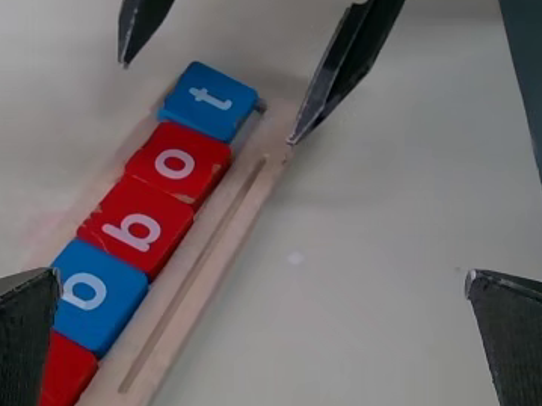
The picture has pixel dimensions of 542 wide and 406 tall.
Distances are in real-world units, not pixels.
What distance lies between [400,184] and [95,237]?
11.8 centimetres

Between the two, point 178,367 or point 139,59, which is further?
point 139,59

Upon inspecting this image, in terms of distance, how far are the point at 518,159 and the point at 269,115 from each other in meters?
0.103

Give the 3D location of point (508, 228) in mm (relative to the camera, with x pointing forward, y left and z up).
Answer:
(232, -88, -10)

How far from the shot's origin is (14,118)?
0.782 feet

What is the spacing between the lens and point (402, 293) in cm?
20.9

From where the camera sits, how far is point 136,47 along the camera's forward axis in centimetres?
24.0

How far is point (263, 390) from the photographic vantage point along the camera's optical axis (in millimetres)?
182

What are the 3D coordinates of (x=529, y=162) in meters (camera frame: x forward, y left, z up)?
(0.254, -0.104, 0.016)

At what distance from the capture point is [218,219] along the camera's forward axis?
214mm

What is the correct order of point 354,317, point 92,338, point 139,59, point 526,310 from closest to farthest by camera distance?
1. point 526,310
2. point 92,338
3. point 354,317
4. point 139,59

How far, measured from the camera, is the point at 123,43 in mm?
235

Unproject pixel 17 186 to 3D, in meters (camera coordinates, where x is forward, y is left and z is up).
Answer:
(0.219, 0.096, 0.007)

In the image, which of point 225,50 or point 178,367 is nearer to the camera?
point 178,367

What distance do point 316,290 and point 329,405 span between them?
0.041m

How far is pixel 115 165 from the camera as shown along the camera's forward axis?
225mm

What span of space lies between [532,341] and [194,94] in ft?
0.591

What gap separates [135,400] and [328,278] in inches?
3.10

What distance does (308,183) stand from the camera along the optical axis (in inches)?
9.28

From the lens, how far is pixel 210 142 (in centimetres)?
22.8

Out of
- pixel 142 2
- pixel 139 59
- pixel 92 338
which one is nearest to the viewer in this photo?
pixel 92 338

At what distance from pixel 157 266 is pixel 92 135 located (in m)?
0.072
